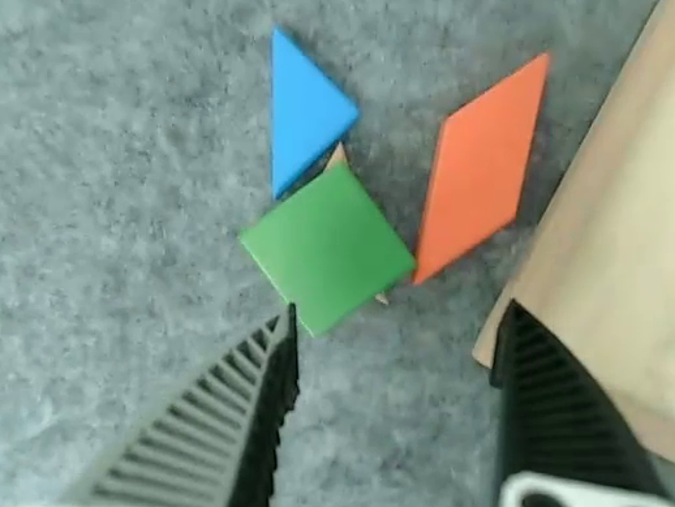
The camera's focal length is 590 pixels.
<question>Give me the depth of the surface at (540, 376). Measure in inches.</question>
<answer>roughly 4.1 inches</answer>
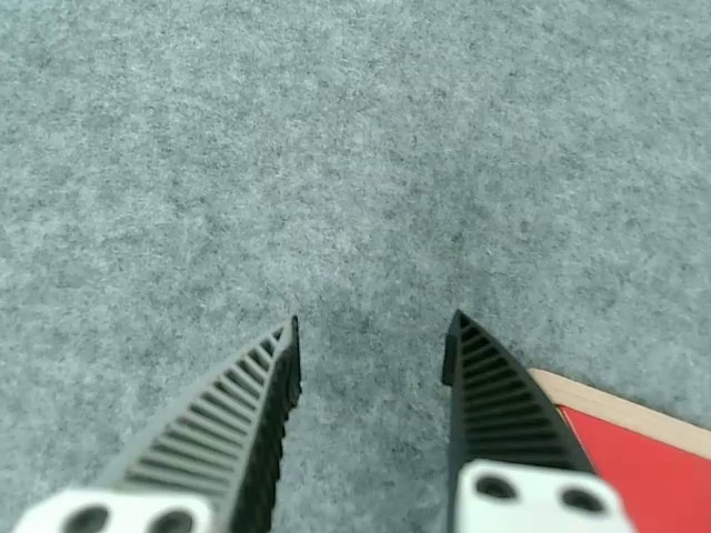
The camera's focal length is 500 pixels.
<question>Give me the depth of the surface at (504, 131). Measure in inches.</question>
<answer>roughly 7.6 inches</answer>
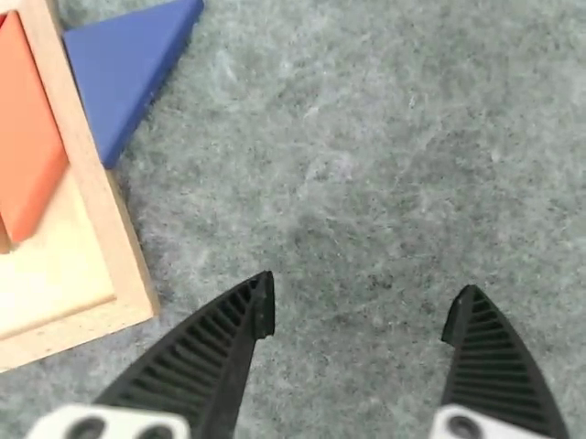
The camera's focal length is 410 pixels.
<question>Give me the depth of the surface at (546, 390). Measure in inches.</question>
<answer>roughly 3.3 inches</answer>
